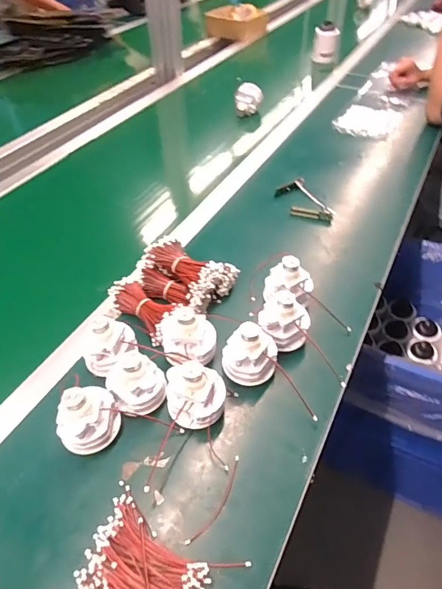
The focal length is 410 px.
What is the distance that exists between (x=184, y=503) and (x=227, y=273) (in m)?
0.330

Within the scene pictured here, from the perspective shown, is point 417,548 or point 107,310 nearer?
point 107,310

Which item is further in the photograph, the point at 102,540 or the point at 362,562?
the point at 362,562

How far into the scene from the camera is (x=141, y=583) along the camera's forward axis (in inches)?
15.16

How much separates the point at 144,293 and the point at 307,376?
276 millimetres

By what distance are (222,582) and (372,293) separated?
17.91 inches

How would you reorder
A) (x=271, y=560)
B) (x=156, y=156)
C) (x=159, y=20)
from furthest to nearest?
(x=156, y=156) → (x=159, y=20) → (x=271, y=560)

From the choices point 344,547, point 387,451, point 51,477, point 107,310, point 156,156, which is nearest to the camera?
point 51,477

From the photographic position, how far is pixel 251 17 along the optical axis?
164.2 cm

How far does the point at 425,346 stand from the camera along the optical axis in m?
1.024

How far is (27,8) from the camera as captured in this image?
217.2cm

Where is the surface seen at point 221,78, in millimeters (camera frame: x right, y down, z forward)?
(1, -927, 1738)

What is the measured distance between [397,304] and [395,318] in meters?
0.060

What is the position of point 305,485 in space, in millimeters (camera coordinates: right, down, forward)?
(96, 217, 461)

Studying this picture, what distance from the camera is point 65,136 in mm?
1009

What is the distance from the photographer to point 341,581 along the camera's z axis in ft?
2.735

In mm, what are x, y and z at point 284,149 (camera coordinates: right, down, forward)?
(159, -363, 1015)

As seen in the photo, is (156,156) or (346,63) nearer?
(346,63)

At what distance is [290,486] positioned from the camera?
464mm

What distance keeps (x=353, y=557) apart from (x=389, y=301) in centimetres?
63.0

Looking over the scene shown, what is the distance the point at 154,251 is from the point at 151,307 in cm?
9.5

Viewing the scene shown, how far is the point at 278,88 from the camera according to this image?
2.533 metres

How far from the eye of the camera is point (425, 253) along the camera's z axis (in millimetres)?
1040
